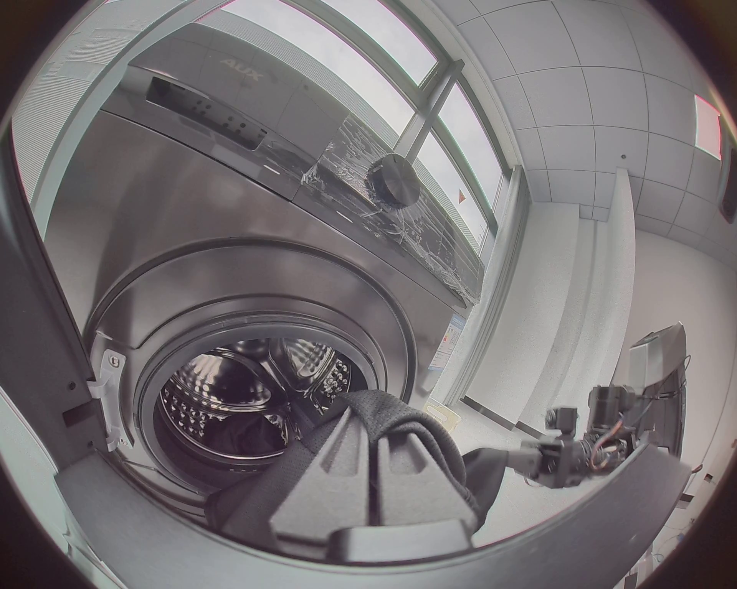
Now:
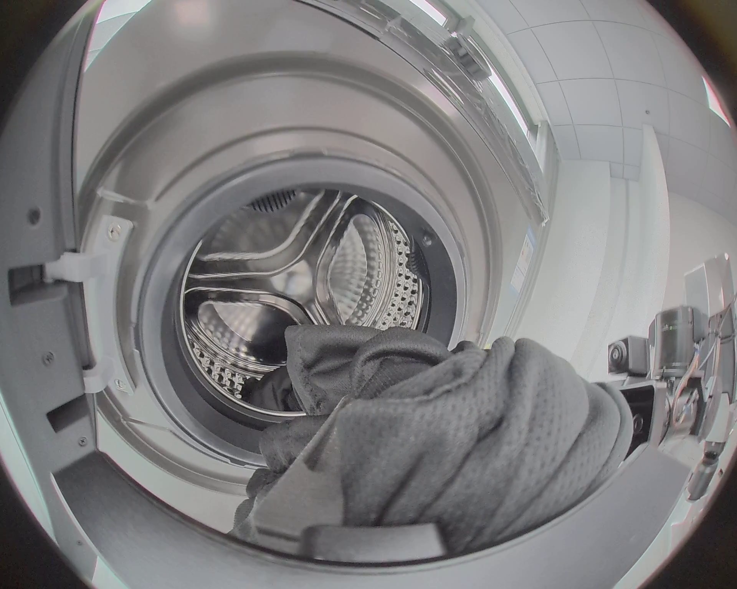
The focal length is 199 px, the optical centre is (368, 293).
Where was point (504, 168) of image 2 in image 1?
[425, 281]
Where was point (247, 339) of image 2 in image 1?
[209, 383]
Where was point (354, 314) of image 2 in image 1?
[305, 367]
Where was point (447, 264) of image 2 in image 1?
[359, 367]
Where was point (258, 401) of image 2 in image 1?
[218, 443]
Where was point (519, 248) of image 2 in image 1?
[440, 337]
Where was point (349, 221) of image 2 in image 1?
hidden
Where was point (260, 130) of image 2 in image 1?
[203, 302]
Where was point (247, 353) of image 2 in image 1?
[208, 394]
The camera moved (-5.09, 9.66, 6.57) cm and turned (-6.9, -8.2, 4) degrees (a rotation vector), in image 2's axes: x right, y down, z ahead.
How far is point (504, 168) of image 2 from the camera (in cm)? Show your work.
Match in image 1: (425, 281)
Lens distortion: too large to triangulate
Depth ≈ 18.5 cm
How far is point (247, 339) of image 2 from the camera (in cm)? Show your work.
Match in image 1: (209, 383)
Lens distortion: too large to triangulate
Depth ≈ 41.0 cm
